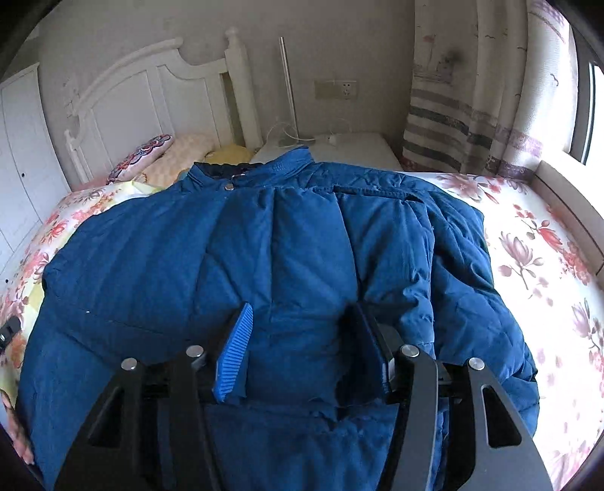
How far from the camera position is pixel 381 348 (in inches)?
3.15

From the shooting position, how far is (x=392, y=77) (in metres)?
0.725

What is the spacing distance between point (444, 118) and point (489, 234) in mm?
562

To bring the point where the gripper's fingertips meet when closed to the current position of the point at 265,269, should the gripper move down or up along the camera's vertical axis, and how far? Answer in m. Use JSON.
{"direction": "up", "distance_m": 0.024}

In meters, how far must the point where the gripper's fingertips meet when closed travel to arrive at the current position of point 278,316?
0.016

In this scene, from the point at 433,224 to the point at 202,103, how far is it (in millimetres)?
1116

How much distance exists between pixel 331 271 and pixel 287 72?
0.967 meters

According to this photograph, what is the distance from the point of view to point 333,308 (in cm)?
13.0

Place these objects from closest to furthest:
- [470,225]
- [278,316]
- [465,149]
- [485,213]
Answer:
[278,316] < [470,225] < [485,213] < [465,149]

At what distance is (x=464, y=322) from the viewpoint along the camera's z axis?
108 mm

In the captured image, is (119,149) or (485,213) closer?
(485,213)

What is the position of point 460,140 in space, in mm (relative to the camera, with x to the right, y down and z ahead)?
(466, -326, 519)

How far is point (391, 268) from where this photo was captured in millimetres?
133

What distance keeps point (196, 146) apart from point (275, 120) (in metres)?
0.373

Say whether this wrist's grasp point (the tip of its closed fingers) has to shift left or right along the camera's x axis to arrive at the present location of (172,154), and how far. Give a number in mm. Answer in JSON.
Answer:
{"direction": "left", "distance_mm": 557}

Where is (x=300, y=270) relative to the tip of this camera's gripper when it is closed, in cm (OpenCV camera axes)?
(-0.3, -2.4, 1.3)

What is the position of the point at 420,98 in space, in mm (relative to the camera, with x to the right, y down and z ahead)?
(381, -498, 570)

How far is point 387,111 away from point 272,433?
3.599ft

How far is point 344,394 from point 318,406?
15 millimetres

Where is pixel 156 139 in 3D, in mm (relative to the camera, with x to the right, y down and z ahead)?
(-663, -497, 807)

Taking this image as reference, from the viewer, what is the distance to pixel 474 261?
135 mm

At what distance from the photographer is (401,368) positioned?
7.1cm

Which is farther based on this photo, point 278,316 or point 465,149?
point 465,149

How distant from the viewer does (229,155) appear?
2.954 ft

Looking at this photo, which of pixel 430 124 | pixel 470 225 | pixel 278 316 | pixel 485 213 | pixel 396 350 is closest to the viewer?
pixel 396 350

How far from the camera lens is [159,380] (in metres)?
0.061

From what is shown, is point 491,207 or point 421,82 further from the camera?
point 421,82
